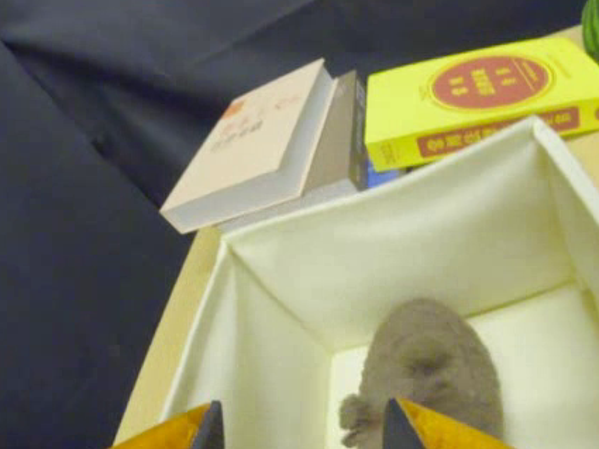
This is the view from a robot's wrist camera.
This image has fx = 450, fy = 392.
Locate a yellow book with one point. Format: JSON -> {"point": [491, 92]}
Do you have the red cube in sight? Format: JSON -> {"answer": false}
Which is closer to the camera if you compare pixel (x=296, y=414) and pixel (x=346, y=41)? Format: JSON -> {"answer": "pixel (x=296, y=414)"}
